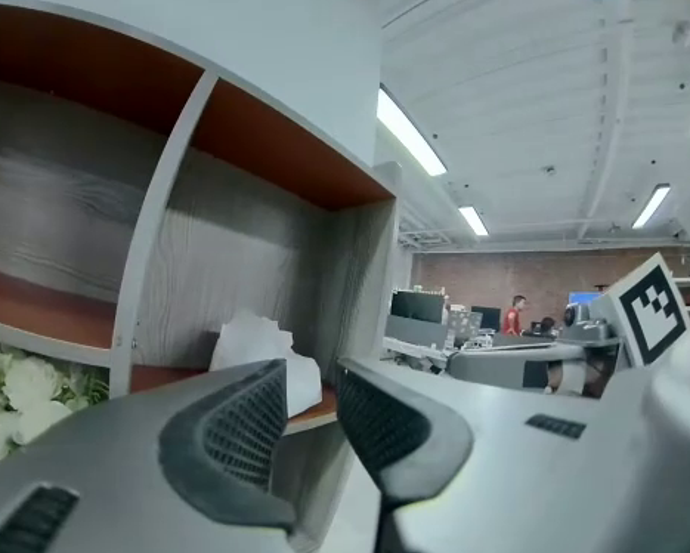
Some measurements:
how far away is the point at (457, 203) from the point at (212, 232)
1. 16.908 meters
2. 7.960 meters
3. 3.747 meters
3. 3.747 meters
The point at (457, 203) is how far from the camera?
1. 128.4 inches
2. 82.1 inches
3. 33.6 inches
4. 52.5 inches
1. 128.4 inches
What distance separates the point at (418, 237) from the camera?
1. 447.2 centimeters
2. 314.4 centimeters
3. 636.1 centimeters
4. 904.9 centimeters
1. 447.2 centimeters
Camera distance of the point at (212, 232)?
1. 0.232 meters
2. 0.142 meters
1. 0.232 meters
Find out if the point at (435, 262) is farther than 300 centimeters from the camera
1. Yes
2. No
1. Yes
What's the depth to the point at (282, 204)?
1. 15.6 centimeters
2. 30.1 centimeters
2. 30.1 centimeters
